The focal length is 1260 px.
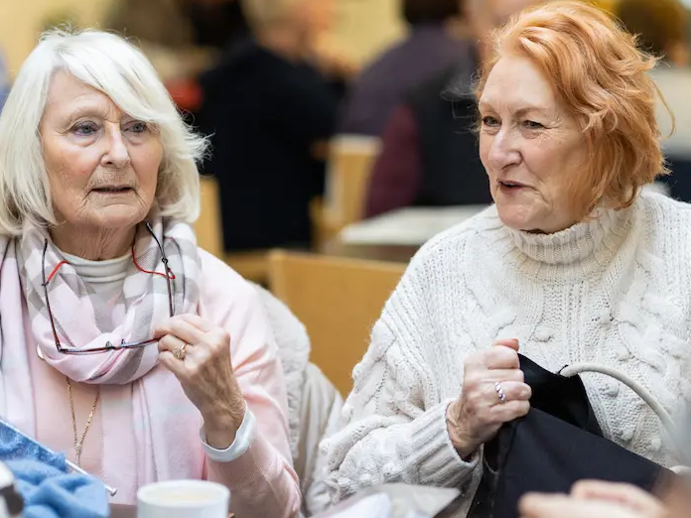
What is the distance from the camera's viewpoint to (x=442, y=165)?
426 cm

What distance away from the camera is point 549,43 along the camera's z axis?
6.94 ft

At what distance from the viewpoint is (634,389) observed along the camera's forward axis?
76.3 inches

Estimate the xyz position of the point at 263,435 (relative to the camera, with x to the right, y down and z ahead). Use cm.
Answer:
(-14, 31, 219)

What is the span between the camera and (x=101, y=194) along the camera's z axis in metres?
2.26

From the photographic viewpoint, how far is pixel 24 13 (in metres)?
8.18

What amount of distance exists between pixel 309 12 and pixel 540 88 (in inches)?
172

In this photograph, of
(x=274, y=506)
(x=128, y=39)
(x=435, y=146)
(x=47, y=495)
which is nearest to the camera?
(x=47, y=495)

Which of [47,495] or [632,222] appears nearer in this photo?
[47,495]

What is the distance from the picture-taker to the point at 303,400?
7.99ft

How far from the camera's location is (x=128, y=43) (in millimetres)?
2375

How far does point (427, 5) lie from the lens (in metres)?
5.44

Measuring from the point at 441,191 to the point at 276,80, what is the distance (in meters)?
1.60

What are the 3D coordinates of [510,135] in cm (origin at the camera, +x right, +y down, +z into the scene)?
(28, -21, 216)

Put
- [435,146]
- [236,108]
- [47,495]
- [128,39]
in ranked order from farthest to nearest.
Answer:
1. [236,108]
2. [435,146]
3. [128,39]
4. [47,495]

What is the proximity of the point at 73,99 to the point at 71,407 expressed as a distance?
0.55 meters

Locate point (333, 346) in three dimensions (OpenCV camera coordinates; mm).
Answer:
(-29, 205, 2933)

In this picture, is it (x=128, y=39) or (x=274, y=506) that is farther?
(x=128, y=39)

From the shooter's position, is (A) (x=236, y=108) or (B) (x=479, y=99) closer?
(B) (x=479, y=99)

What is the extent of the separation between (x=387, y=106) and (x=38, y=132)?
325cm

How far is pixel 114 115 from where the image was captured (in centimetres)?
228

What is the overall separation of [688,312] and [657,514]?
0.96 m

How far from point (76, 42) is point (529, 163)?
86 cm
